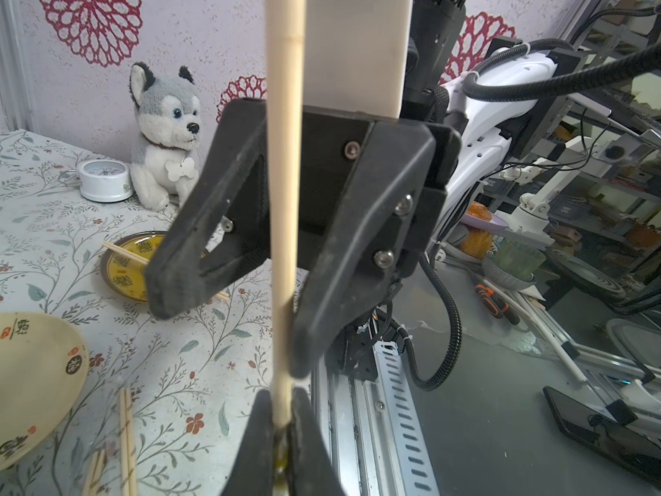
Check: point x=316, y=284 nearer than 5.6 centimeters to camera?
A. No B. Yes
A
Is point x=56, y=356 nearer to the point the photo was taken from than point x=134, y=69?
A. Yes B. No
A
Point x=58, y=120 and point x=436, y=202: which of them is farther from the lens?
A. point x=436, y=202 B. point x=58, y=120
B
